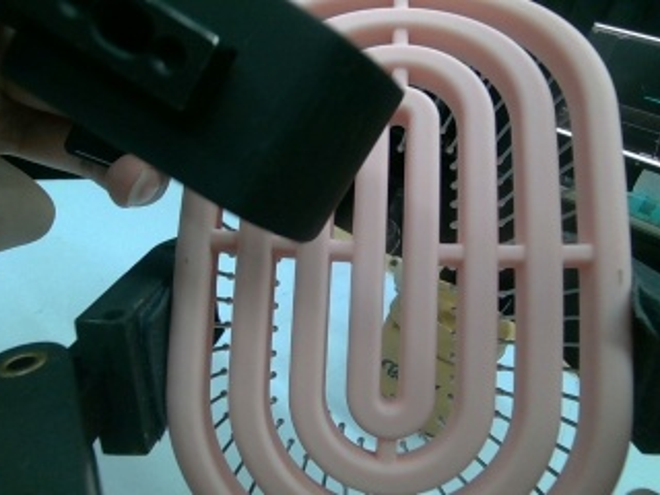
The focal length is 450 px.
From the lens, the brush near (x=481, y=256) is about 3.0 inches away.
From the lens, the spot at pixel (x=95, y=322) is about 2.7 inches away.
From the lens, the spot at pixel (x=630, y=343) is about 2.9 inches away.
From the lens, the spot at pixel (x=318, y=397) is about 3.1 inches away.
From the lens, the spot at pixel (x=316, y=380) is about 3.1 inches away.
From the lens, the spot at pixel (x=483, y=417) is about 3.0 inches away.
